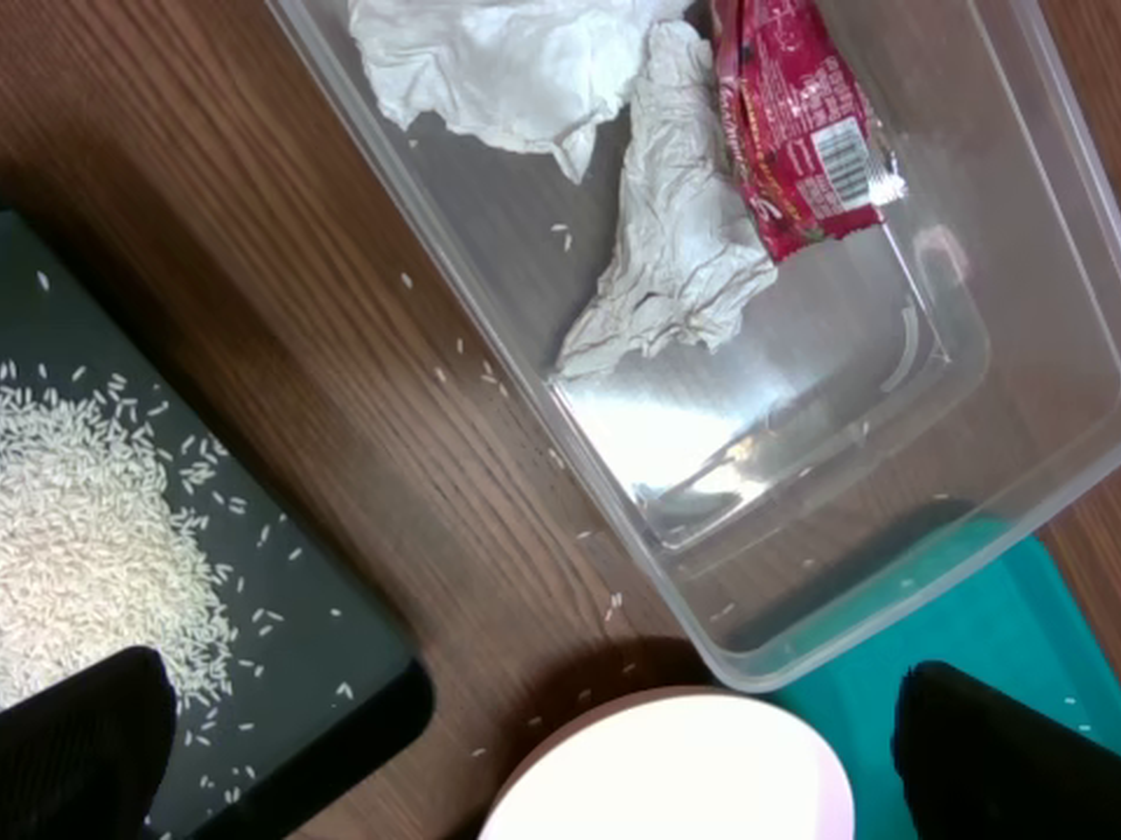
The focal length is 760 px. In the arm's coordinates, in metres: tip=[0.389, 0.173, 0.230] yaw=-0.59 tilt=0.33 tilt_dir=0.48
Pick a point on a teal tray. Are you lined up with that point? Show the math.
Teal tray: pixel (1005, 628)
Going straight down, the gripper lands at: (448, 407)
Offset right in the picture ~ 0.278 m
Offset up in the picture ~ -0.116 m
Picture right, in the arm's axes = (cos(yaw), sin(yaw)) = (cos(-0.59), sin(-0.59)) = (0.831, -0.556)
Picture up, in the arm's axes = (-sin(yaw), cos(yaw)) = (0.556, 0.831)
Move = offset right * picture right + offset up * picture up = 0.278 * (0.831, -0.556) + (-0.116) * (0.556, 0.831) = (0.167, -0.251) m
New position = tip + move = (0.389, 0.173) + (0.167, -0.251) = (0.556, -0.078) m
Length of the move = sqrt(0.167**2 + (-0.251)**2) = 0.301 m
Lined up (within 0.02 m)? 0.301 >= 0.02, so no
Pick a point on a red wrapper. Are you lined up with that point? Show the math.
Red wrapper: pixel (797, 115)
Going straight down, the gripper lands at: (448, 407)
Offset right in the picture ~ 0.127 m
Offset up in the picture ~ 0.115 m
Picture right, in the arm's axes = (cos(yaw), sin(yaw)) = (cos(-0.59), sin(-0.59)) = (0.831, -0.556)
Picture up, in the arm's axes = (-sin(yaw), cos(yaw)) = (0.556, 0.831)
Move = offset right * picture right + offset up * picture up = 0.127 * (0.831, -0.556) + 0.115 * (0.556, 0.831) = (0.169, 0.025) m
New position = tip + move = (0.389, 0.173) + (0.169, 0.025) = (0.558, 0.198) m
Length of the move = sqrt(0.169**2 + 0.025**2) = 0.171 m
Lined up (within 0.02 m)? 0.171 >= 0.02, so no
